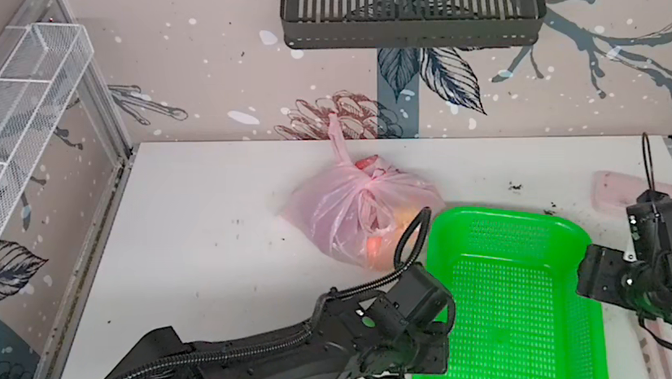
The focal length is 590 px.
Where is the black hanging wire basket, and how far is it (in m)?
(325, 4), 0.974 m
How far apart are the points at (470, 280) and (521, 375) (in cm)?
18.6
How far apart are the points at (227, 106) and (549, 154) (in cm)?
69.2
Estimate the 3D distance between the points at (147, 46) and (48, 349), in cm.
56.9
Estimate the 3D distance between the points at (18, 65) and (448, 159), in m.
0.80
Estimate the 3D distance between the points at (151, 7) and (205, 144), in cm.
31.5
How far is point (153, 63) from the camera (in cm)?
114.2
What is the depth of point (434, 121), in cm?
127.0
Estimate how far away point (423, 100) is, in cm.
122.7
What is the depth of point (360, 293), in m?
0.69
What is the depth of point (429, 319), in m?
0.70
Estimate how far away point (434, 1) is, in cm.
110.5
